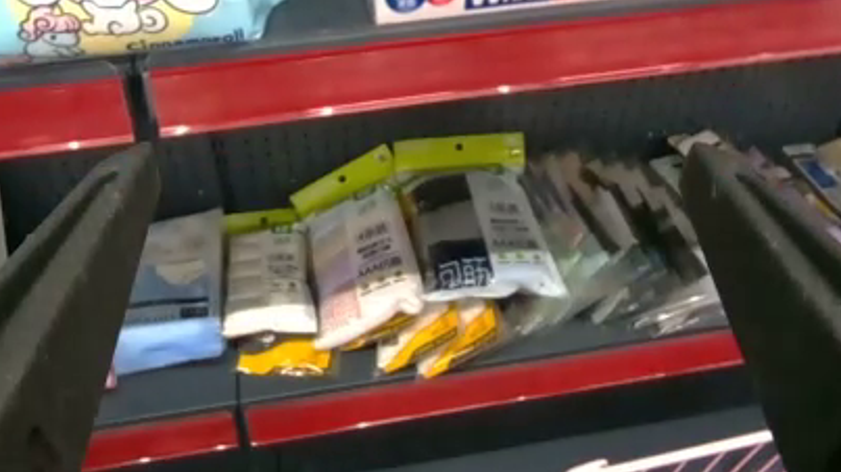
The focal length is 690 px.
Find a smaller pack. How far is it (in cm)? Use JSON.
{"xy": [487, 262], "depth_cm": 67.1}
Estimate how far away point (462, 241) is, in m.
0.69
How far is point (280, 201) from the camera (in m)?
0.85
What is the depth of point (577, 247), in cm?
74.1
